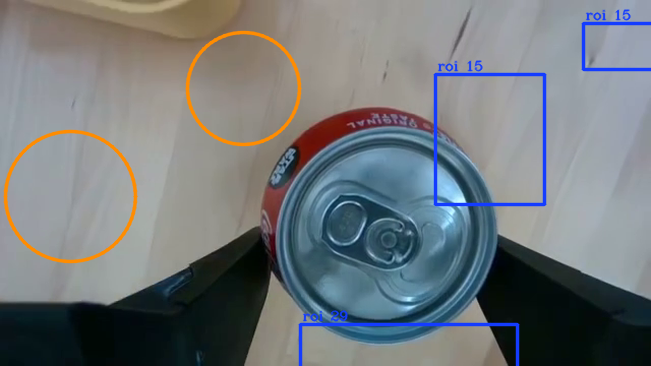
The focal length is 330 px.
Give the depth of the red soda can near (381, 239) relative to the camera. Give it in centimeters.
8.6 centimeters
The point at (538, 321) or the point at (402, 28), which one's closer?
the point at (538, 321)
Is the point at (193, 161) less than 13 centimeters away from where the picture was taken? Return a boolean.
false
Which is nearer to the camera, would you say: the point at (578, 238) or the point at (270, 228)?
the point at (270, 228)
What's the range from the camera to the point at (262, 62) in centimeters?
18.2 centimeters
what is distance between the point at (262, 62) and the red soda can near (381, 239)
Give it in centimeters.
13.7 centimeters
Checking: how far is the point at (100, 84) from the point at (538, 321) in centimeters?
21.6 centimeters
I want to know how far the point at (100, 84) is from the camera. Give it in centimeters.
17.6 centimeters
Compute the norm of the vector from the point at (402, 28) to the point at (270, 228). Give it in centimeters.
15.3 centimeters
